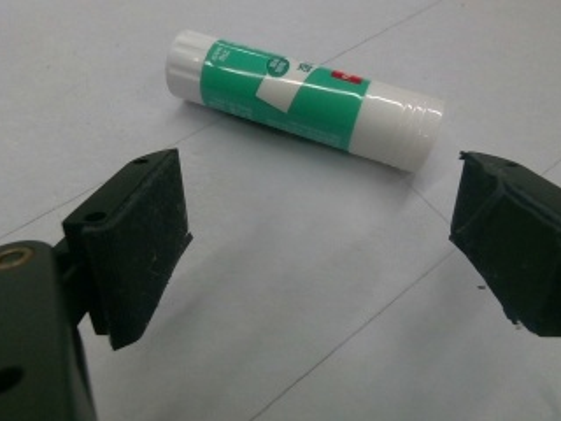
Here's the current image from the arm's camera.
(1) Let me know how far beyond the point at (355, 195) the point at (48, 85) sits along the viewing direction. In centimeters, please.
Solution: 2.4
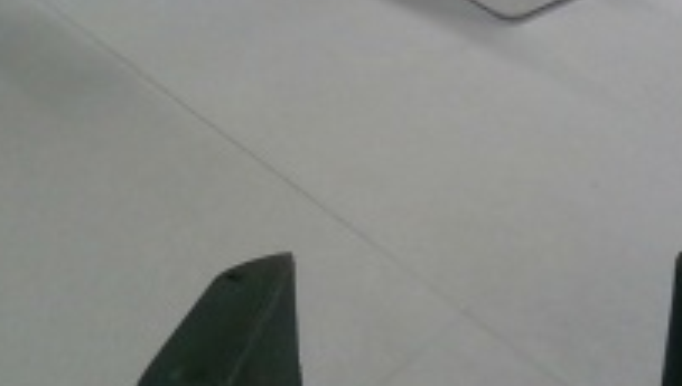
(2) Let me know how far beyond the point at (435, 142) the point at (142, 65) sits along the viewing direction. In centimeters, please.
Solution: 4.7
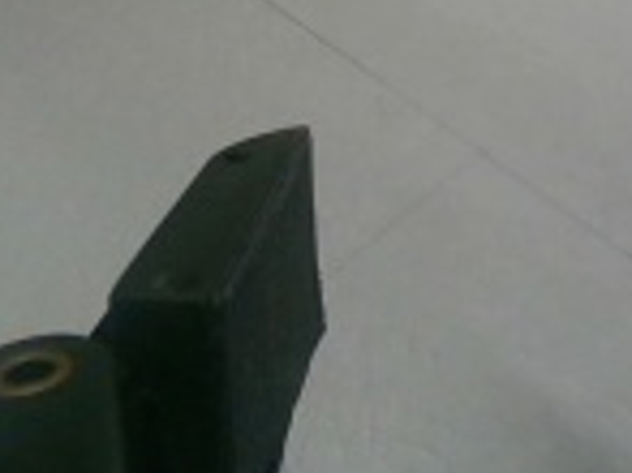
(3) Let me know how far beyond the point at (191, 333) the point at (328, 156) sits along the viewing direction. In centimeters, please.
Solution: 10.9
